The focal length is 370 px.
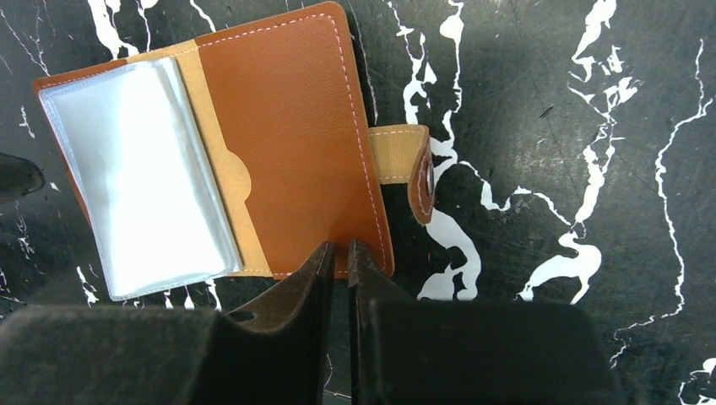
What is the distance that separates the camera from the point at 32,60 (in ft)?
0.559

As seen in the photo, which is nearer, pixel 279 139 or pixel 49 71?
pixel 279 139

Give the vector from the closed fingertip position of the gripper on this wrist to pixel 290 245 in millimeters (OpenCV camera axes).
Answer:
(-22, -1, 9)

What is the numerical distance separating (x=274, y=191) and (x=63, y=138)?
3.95 inches

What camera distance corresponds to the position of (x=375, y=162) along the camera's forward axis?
0.435 feet

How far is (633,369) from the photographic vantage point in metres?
0.138

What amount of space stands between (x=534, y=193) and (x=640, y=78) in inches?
1.73

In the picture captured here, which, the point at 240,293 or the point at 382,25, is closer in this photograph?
the point at 382,25

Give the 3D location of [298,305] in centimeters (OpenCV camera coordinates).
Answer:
(-1.3, 2.2, 8.0)

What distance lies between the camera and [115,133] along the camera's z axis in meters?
0.154

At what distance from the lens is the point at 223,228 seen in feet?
0.533

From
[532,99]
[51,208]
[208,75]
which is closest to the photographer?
[532,99]

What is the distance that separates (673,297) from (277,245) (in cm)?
14.9

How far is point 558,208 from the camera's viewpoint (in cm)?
12.5

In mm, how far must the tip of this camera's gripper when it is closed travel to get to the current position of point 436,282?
42

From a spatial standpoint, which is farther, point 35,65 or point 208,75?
point 35,65

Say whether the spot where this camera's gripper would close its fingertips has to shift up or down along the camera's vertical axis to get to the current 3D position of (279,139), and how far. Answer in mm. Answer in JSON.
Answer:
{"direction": "up", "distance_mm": 43}

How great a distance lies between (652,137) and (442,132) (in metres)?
0.062

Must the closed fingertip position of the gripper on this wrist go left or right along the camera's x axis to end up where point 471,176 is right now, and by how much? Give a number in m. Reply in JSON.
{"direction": "right", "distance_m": 0.048}

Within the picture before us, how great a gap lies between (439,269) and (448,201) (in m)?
0.030

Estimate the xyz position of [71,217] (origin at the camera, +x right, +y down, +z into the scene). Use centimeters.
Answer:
(-16.3, 0.6, 20.5)

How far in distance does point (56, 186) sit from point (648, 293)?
11.03 inches

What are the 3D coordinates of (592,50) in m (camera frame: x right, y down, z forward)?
(0.068, -0.046, 0.105)

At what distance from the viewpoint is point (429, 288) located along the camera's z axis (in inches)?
6.00

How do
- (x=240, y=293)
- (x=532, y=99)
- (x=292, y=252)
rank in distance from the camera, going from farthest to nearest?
(x=240, y=293), (x=292, y=252), (x=532, y=99)

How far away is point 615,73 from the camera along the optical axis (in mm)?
106

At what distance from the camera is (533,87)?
114mm
